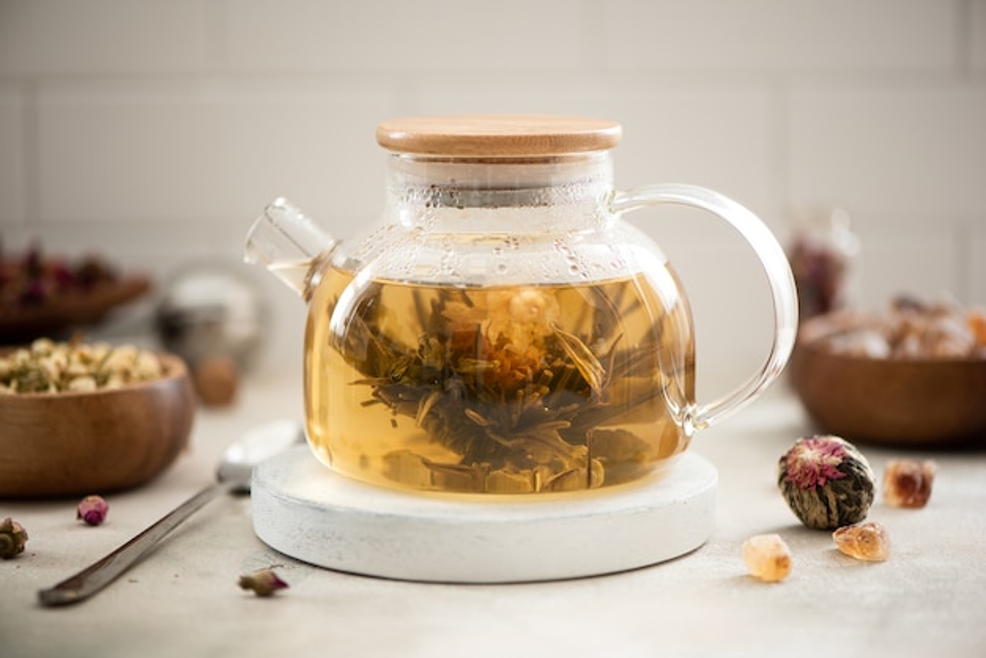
* **max dimension of the wooden teapot lid at x=496, y=134:** 0.084 m
* **the teapot handle at x=774, y=277 grasp width:** 0.063 m
* **the round stone trivet at x=478, y=524 camera distance:** 0.756 m
* **real length of the glass teapot at x=506, y=314:** 0.194 m
